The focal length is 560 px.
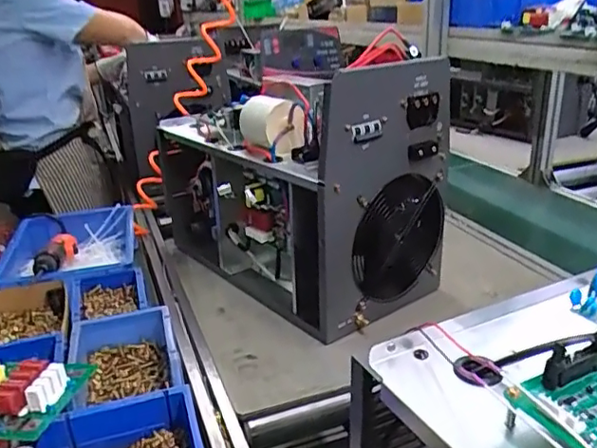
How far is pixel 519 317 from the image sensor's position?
426 mm

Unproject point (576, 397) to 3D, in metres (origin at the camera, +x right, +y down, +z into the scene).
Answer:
(0.150, 0.093, 0.302)

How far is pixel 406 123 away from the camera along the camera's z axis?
0.78 meters

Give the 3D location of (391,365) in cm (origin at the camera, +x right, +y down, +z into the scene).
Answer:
(6.2, 9.5, 37.7)

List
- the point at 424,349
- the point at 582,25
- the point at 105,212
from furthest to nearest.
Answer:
the point at 105,212, the point at 582,25, the point at 424,349

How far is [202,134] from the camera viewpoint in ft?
3.35

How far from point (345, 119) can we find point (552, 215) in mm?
837

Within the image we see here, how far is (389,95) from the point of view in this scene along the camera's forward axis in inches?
29.31

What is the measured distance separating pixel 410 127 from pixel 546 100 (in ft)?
2.36

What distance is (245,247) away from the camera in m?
1.00

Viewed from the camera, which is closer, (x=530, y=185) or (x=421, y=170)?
(x=421, y=170)

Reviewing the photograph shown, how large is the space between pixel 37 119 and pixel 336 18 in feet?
2.82

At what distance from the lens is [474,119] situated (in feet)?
6.55

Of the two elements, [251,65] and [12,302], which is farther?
[251,65]

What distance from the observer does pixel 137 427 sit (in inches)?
22.56

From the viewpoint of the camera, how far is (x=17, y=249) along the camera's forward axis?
1038 millimetres

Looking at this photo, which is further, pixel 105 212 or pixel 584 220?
pixel 584 220

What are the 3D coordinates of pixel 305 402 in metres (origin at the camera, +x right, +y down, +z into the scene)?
(0.008, 0.229, 0.717)

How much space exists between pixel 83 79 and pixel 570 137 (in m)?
1.52

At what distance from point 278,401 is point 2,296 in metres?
0.46

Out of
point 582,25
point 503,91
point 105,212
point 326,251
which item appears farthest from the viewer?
point 503,91

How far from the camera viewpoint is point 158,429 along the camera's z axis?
1.905ft

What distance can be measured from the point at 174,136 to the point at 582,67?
2.308 ft
